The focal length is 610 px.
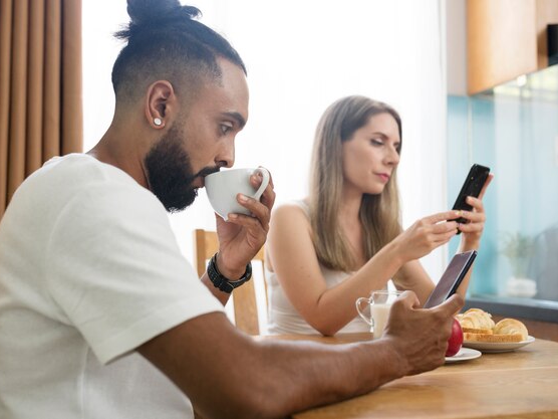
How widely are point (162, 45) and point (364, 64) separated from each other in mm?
2186

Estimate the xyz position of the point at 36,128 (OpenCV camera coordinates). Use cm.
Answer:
(-90, -30, 226)

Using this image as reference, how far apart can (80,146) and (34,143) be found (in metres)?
0.16

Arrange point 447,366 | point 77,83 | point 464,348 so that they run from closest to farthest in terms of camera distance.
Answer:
point 447,366 → point 464,348 → point 77,83

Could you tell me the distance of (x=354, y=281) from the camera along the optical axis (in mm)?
1556

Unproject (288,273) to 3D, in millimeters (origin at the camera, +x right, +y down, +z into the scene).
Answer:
(26, 176, 1677)

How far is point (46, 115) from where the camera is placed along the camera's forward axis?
229cm

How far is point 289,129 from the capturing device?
2.83 metres

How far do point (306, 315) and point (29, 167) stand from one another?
4.17 feet

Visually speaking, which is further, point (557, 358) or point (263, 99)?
point (263, 99)

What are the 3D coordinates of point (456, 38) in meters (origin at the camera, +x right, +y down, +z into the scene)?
(0.94, -0.90, 3.25)

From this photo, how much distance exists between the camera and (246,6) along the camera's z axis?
2.78 metres

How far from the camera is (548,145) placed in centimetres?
267

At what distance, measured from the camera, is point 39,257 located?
703 millimetres

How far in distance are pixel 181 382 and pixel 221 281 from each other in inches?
23.8

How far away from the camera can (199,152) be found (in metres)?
0.95

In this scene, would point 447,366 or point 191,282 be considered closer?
point 191,282

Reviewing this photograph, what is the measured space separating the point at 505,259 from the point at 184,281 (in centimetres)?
255

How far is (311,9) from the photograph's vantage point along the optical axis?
2.94 m

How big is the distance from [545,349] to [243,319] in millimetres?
853

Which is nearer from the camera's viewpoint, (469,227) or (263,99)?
(469,227)

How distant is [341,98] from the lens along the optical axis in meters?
2.04

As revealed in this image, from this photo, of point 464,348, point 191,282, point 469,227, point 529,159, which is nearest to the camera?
point 191,282
